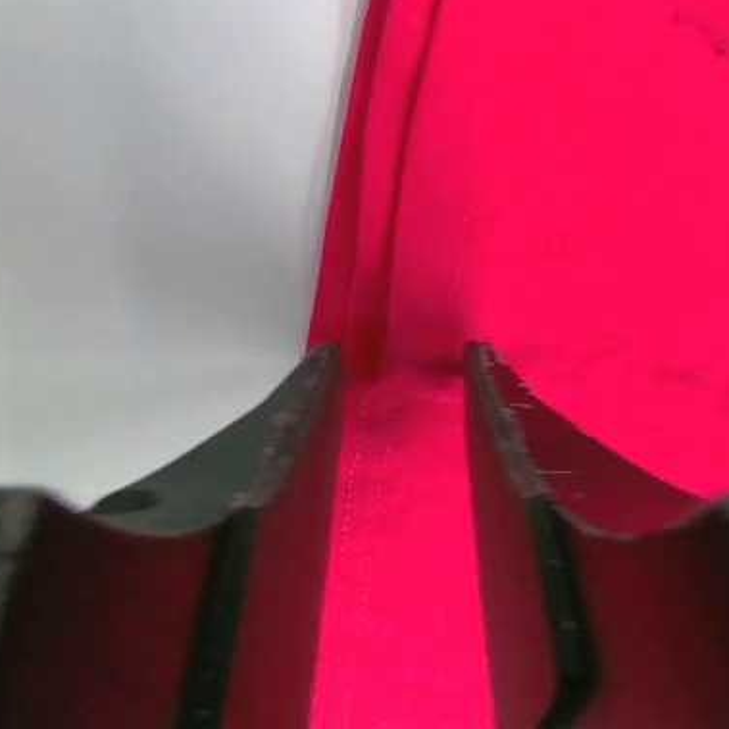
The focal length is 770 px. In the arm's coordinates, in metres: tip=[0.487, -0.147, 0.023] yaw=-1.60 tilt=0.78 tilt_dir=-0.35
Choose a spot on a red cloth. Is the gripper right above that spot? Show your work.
Red cloth: at (724, 214)
Going straight down, the gripper lands at: (384, 343)
Gap right in the picture ≈ 0.083 m
Gap up in the picture ≈ 0.024 m
Picture right, in the arm's axes = (cos(yaw), sin(yaw)) = (cos(-1.60), sin(-1.60)) = (-0.029, -1.000)
Picture up, in the arm's axes = (-sin(yaw), cos(yaw)) = (1.000, -0.029)
Move = gap right × picture right + gap up × picture up = 0.083 × (-0.029, -1.000) + 0.024 × (1.000, -0.029) = (0.022, -0.084) m
Target = tip + move = (0.487, -0.147) + (0.022, -0.084) = (0.509, -0.231) m
Distance to move = √(0.022² + (-0.084)²) = 0.087 m
Lined up (within 0.02 m)? 0.087 ≥ 0.02, so no
